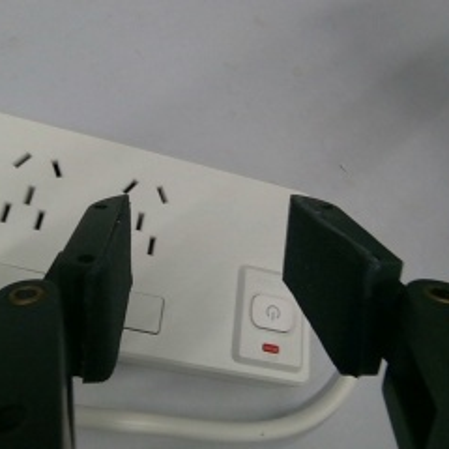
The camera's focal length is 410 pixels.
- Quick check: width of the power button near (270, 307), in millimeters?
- 13 millimeters.
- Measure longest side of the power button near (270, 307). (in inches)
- 0.7 inches.
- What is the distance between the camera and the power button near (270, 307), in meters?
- 0.162 meters.
